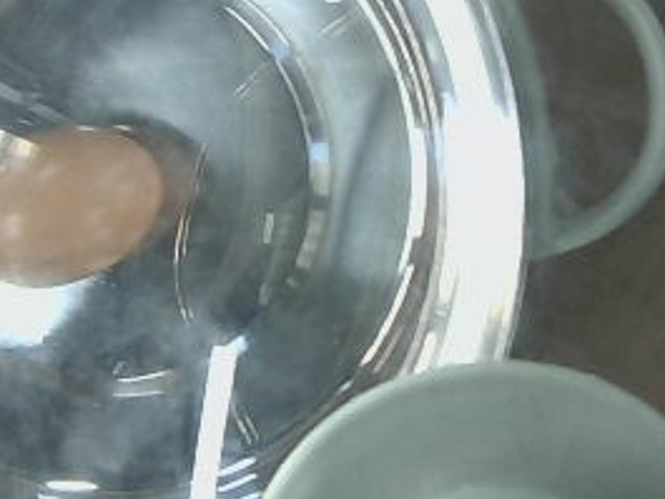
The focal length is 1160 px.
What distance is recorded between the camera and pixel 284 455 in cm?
27.2

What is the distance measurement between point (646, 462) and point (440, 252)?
123 mm

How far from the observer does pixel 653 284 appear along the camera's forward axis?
0.343 metres

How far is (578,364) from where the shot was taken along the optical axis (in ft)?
1.107

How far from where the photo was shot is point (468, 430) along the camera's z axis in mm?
155

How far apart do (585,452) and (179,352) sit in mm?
138

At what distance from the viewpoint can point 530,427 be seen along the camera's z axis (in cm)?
15.4

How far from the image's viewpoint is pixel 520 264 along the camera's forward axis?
10.40 inches

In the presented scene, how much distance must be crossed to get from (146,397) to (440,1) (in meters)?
0.110

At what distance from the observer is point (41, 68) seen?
225 mm

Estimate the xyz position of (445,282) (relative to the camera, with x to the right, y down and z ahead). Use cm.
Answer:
(2.7, 0.8, 27.3)

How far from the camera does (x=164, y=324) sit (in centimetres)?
27.2

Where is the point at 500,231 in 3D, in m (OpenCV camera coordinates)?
(0.038, -0.004, 0.263)

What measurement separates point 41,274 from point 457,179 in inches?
3.67

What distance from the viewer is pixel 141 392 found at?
0.265 metres

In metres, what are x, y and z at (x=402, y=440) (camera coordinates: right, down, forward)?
(0.009, 0.025, 0.156)

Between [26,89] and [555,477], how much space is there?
130mm
